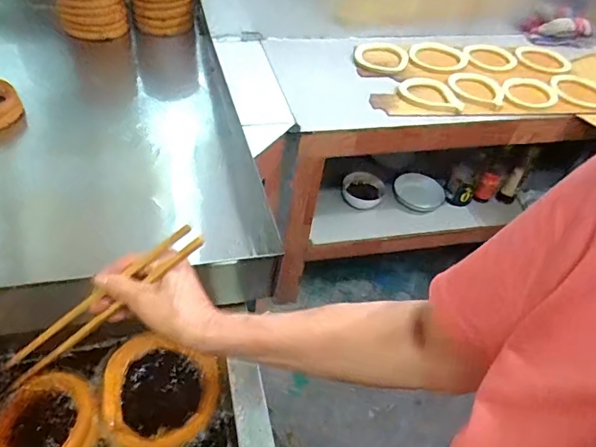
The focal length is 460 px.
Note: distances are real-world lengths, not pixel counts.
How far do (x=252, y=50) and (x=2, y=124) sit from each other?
2.995 ft

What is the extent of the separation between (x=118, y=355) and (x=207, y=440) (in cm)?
17.2

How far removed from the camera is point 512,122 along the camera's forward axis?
53.11 inches

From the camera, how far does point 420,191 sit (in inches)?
65.78

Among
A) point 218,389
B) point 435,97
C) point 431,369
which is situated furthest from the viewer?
point 435,97

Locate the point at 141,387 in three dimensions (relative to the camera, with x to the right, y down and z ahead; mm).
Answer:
(-220, 230, 643)

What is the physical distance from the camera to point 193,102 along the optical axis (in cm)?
143.8

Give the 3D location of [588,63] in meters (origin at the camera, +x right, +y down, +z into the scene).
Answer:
(1.020, -0.563, 1.688)

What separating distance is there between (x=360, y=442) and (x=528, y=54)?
4.617 ft

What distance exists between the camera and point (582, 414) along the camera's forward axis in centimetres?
21.4

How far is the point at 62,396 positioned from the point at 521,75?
1.553 m

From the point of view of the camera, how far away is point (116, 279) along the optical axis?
0.427m

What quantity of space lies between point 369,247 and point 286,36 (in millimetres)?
759

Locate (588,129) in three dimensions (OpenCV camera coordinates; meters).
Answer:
(0.855, -0.277, 1.415)

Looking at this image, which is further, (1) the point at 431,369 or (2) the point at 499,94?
(2) the point at 499,94

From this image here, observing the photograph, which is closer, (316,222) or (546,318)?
(546,318)

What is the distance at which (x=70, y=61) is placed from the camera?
1.551m

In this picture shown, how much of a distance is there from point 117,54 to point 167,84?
30.5 cm

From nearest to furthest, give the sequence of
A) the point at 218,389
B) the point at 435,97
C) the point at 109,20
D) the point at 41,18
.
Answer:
1. the point at 218,389
2. the point at 109,20
3. the point at 435,97
4. the point at 41,18

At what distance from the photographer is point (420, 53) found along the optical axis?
1.590 metres

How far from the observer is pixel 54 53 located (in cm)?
155.4

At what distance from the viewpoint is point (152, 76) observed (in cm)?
134.8

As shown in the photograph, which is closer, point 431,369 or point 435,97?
point 431,369
